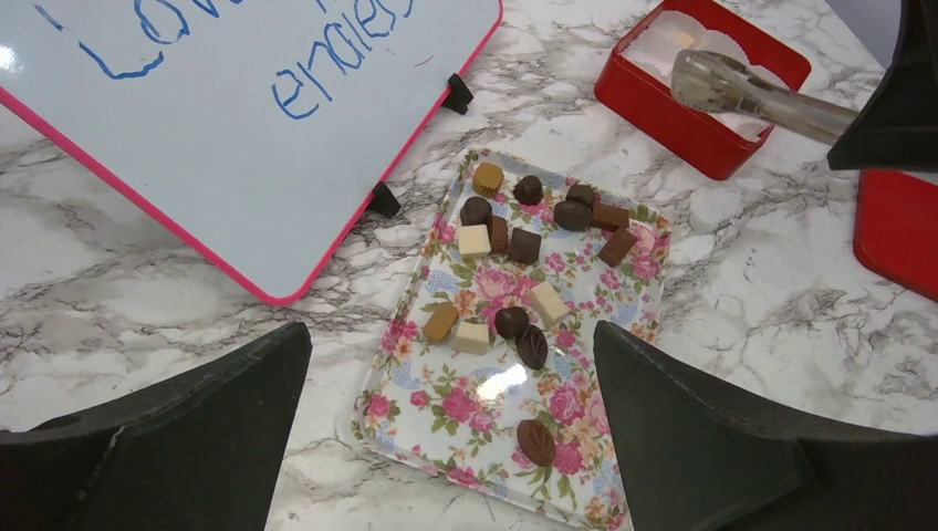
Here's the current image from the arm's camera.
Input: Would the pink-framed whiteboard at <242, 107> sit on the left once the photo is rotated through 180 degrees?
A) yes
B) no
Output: B) no
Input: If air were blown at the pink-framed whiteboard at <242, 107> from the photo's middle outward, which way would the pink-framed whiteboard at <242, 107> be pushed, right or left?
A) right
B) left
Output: B) left
